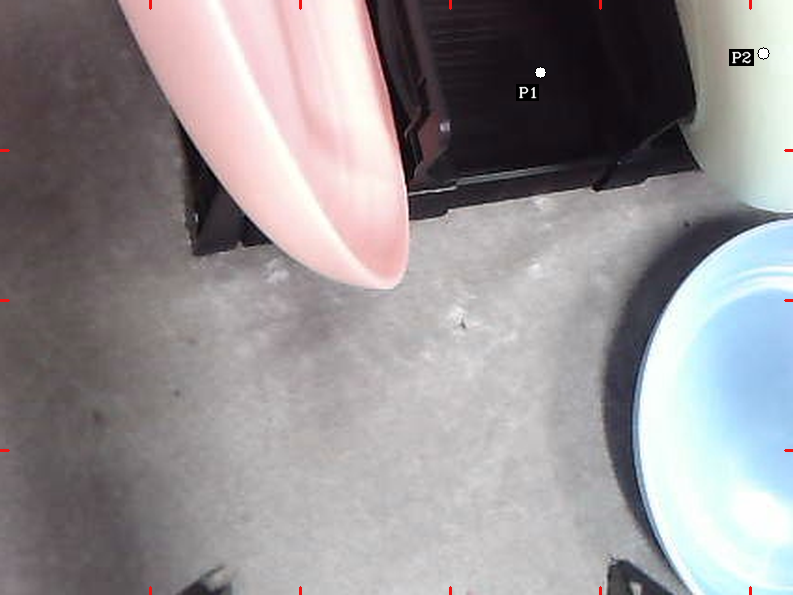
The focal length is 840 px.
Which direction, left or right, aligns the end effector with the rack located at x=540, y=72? right
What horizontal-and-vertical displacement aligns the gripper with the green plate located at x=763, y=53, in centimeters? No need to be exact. right: 9 centimeters / up: 8 centimeters
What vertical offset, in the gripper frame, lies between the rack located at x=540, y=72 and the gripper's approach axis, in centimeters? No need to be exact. up: 7 centimeters
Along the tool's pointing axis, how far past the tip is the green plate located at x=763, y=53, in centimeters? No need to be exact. 15 centimeters
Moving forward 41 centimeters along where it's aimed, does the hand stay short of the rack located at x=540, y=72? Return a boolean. false
